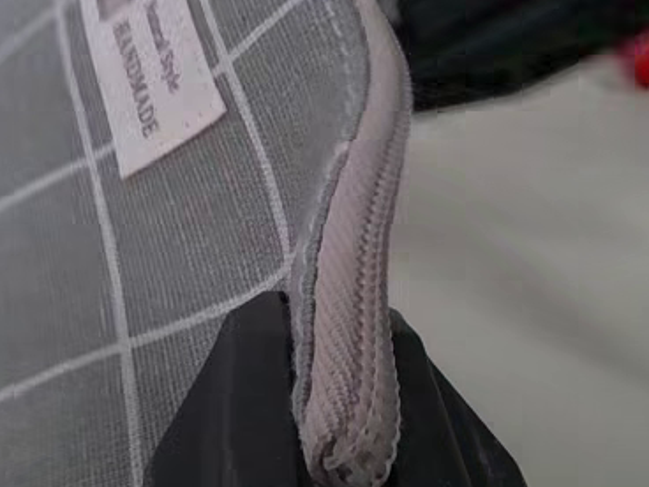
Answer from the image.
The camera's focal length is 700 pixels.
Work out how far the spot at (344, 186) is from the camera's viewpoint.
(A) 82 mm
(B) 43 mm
(A)
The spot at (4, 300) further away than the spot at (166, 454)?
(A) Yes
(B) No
(A)
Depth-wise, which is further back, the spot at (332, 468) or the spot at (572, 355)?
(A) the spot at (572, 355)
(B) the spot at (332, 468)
(A)
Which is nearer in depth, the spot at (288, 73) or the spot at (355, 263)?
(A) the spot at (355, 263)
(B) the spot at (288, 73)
(A)
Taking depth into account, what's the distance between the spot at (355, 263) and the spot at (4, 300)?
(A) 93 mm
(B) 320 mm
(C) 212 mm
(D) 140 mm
(A)
